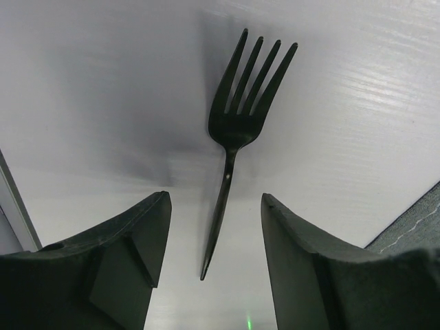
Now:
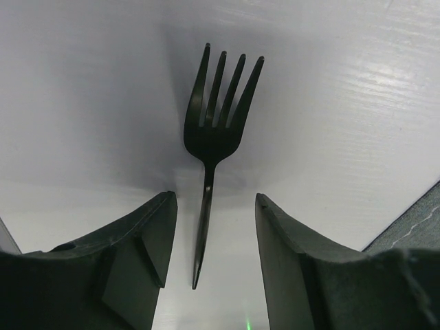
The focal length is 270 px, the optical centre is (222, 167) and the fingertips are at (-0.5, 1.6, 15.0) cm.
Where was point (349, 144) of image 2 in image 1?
[354, 140]
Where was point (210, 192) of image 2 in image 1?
[229, 179]
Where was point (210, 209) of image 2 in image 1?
[227, 198]
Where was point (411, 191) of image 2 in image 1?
[418, 185]
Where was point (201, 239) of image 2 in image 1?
[215, 230]
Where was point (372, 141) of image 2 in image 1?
[375, 139]
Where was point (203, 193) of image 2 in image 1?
[222, 181]
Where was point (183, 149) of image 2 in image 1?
[207, 135]
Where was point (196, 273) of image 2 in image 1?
[205, 265]
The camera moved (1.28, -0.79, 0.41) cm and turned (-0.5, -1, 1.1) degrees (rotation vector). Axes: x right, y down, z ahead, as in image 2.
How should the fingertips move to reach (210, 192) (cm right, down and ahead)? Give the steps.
In image 1: (229, 179)
Lens distortion: small
Corrected for the turn = (229, 179) rotated by (0.5, 1, -1.1) degrees = (234, 176)
Disparity in x = 234 - 210 = 24 px
Pixels from centre = 234 - 222 = 12 px
Depth = (focal length * move right - pixels from centre * move ahead) / disparity = (270 * 1.28 - 12 * 0.41) / 24 = (345.6 - 4.92) / 24 = 340.68 / 24 = 14.2 cm
Right of the camera = (x - centre x) * depth / focal length = (210 - 222) * 14.2 / 270 = -0.6 cm
Down from the camera = (y - centre y) * depth / focal length = (192 - 167) * 14.2 / 270 = 1.3 cm
Offset = (right, down, depth) - fingertips = (-0.6, 1.3, 14.2) - (-0.5, 1.6, 15.0) = (-0.1, -0.3, -0.8) cm
Would closing now pinch that exact spot? yes
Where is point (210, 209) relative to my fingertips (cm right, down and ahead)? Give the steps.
In image 1: (227, 198)
Lens distortion: small
Corrected for the turn = (227, 198) rotated by (0.5, 1, -1.1) degrees = (232, 195)
Disparity in x = 232 - 210 = 22 px
Pixels from centre = 232 - 222 = 10 px
Depth = (focal length * move right - pixels from centre * move ahead) / disparity = (270 * 1.28 - 10 * 0.41) / 22 = (345.6 - 4.1) / 22 = 341.5 / 22 = 15.5 cm
Right of the camera = (x - centre x) * depth / focal length = (210 - 222) * 15.5 / 270 = -0.7 cm
Down from the camera = (y - centre y) * depth / focal length = (209 - 167) * 15.5 / 270 = 2.4 cm
Offset = (right, down, depth) - fingertips = (-0.7, 2.4, 15.5) - (-0.5, 1.6, 15.0) = (-0.2, 0.8, 0.5) cm
Would closing now pinch that exact spot? yes
